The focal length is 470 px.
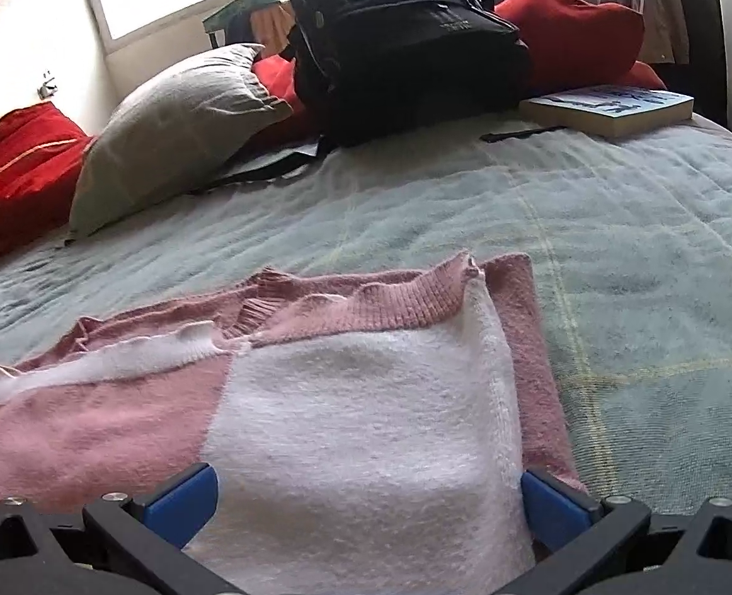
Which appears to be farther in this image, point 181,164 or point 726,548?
point 181,164

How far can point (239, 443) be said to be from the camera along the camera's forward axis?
19.3 cm

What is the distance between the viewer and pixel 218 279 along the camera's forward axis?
389mm

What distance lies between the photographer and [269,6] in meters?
1.609

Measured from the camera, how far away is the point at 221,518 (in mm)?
168

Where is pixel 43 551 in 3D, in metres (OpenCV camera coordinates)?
(-0.053, 0.039, 0.054)

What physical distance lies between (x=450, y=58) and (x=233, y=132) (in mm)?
352

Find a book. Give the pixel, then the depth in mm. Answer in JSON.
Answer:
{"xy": [606, 105], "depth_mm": 594}

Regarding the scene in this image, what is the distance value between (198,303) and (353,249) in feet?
0.416

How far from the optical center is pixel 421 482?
162 mm

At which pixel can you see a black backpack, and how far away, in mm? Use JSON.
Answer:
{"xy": [405, 36], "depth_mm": 574}

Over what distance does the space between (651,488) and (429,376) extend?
11.1 cm

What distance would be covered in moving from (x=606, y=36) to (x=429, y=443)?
2.961 ft

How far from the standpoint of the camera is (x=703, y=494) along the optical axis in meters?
0.143

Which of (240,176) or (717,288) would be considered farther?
(240,176)

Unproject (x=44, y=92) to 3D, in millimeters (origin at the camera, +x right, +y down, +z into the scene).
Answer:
(-1512, -1039, 1700)

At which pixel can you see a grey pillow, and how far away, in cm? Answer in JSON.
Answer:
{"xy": [172, 124], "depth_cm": 71.5}

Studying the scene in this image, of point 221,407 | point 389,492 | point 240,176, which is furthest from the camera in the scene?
point 240,176

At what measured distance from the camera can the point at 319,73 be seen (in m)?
0.616

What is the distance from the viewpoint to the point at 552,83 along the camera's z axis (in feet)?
2.500
